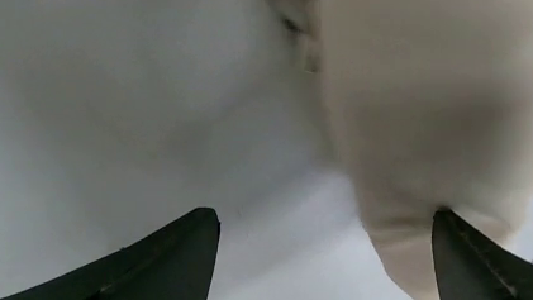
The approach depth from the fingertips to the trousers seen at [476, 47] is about 2.4cm.
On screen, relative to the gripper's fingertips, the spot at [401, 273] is lower.
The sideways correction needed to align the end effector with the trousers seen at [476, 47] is 4.1cm right.
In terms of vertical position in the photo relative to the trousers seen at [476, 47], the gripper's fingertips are further down.
